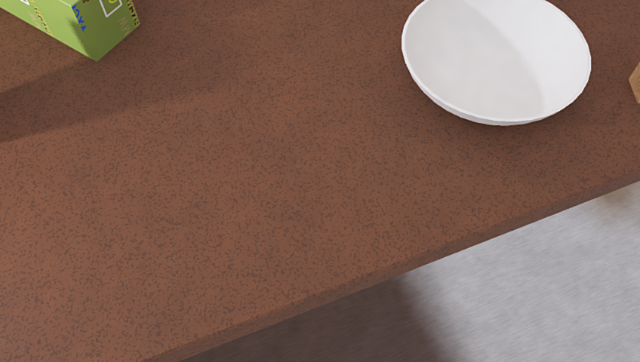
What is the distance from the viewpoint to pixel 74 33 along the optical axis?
582 mm

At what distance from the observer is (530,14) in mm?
600

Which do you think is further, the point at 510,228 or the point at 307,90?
the point at 307,90

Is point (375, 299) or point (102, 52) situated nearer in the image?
point (102, 52)

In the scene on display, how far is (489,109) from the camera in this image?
565 millimetres

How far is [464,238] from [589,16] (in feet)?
1.044

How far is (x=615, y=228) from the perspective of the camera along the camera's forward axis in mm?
1465

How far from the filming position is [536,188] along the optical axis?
1.719 feet

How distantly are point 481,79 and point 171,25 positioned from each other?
0.333 metres

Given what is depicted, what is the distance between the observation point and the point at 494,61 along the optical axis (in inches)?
23.57

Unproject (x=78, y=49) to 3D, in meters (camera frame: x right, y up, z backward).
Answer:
(-0.250, 0.137, -0.605)

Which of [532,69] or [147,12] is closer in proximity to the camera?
[532,69]

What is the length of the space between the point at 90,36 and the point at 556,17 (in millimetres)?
465

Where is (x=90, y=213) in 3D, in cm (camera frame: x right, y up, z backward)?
(-20.1, -2.9, -51.0)

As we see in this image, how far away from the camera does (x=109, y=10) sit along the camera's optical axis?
0.583 metres

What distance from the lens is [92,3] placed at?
0.560 meters

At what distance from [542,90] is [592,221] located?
3.400 ft
